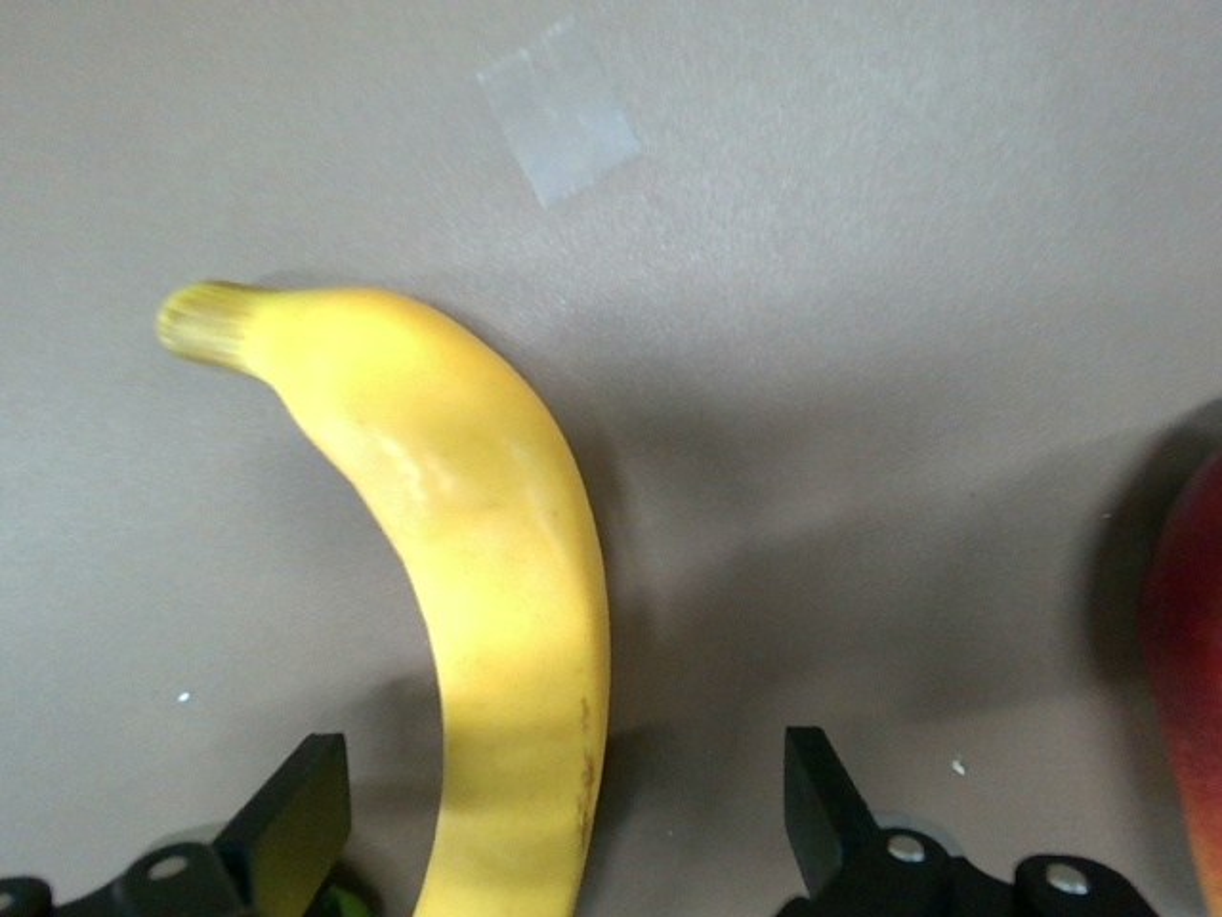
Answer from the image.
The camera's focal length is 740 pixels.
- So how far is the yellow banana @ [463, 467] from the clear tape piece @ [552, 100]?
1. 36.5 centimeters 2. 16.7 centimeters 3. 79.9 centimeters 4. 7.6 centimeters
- 4. 7.6 centimeters
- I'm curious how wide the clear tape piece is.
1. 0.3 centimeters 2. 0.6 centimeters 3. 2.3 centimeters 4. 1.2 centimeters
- 3. 2.3 centimeters
